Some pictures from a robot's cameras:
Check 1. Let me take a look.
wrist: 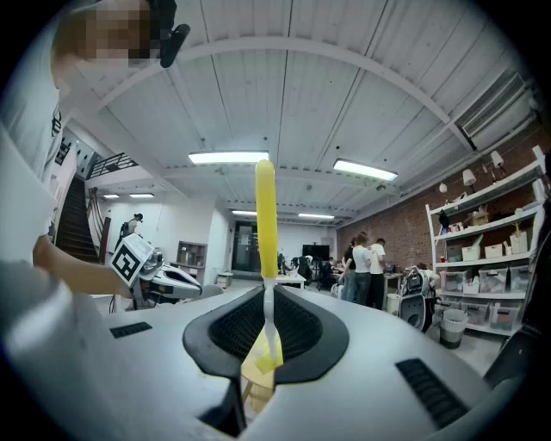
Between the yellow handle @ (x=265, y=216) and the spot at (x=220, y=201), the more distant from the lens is the spot at (x=220, y=201).
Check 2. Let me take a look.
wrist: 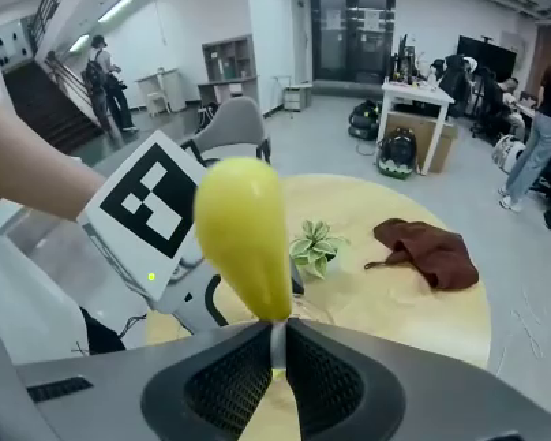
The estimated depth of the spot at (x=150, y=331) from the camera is 0.27 metres.
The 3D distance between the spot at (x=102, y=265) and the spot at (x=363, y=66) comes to 5.06 metres.
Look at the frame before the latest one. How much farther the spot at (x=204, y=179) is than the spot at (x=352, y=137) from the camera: 1.31 metres.
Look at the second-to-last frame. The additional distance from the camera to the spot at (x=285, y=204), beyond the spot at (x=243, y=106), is 2.92 metres.
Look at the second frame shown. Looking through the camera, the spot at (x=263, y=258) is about 0.09 metres away.
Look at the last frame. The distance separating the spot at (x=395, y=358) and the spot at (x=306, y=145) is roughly 2.45 metres.
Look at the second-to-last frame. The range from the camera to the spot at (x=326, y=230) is 4.81 metres.
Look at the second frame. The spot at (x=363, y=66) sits 3.38 metres from the camera.
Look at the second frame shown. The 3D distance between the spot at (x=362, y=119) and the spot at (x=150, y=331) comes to 2.63 metres.
